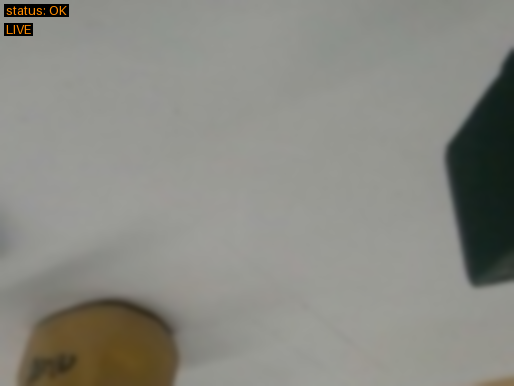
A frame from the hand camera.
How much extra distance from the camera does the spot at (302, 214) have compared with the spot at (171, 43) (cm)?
6.5 cm
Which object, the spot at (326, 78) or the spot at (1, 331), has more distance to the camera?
The spot at (1, 331)
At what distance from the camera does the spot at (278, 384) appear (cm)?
37.5 cm
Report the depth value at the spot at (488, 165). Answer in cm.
8.4 cm
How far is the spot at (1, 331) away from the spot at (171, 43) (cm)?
21.9 cm
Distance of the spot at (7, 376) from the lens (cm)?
35.9 cm
